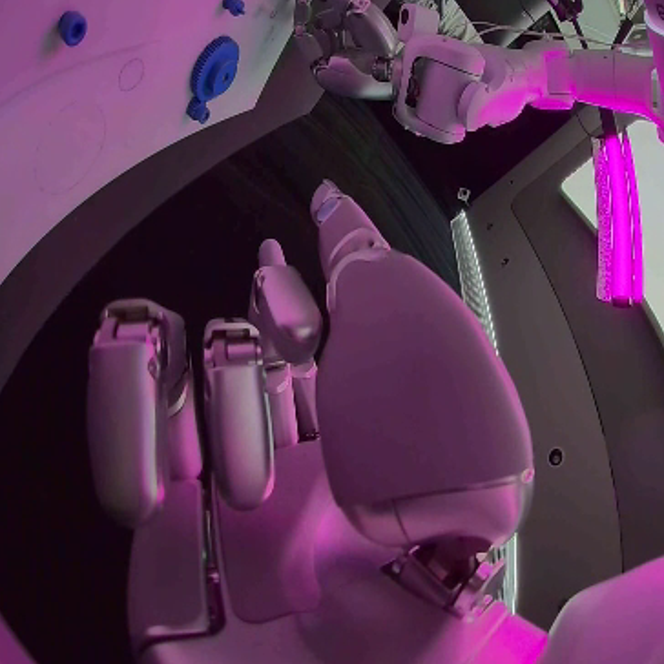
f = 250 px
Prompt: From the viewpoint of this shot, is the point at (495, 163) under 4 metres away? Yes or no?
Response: yes

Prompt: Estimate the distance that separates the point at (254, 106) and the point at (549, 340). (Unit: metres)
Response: 1.675 metres or so.

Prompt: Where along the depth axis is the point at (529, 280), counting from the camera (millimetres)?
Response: Around 1387 millimetres.

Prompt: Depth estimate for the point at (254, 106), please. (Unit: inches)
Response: 13.3 inches.

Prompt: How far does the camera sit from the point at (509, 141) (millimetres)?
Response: Its depth is about 1812 millimetres.

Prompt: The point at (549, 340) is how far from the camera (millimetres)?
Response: Around 1124 millimetres.

